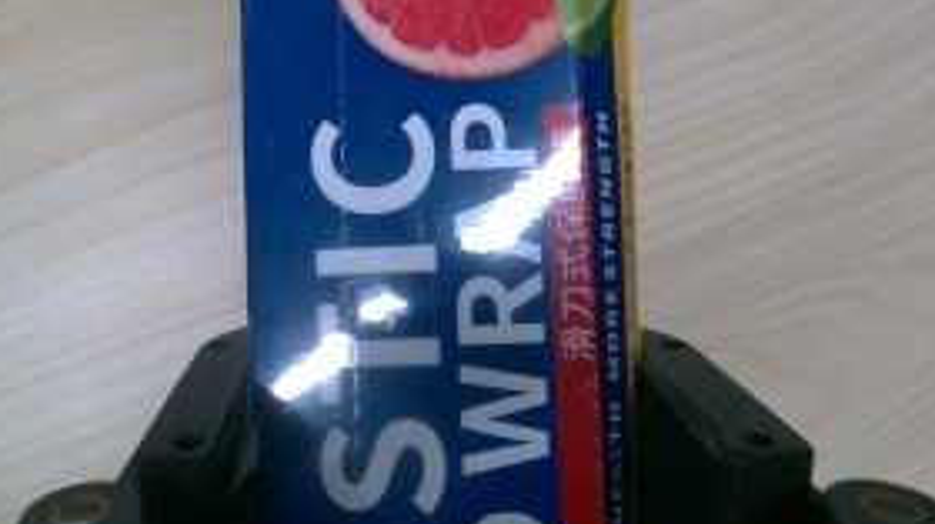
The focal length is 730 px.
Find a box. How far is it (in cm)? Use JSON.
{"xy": [439, 158], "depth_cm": 7.8}
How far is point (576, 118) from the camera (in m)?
0.079
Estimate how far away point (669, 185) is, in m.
0.203
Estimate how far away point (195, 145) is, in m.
0.187
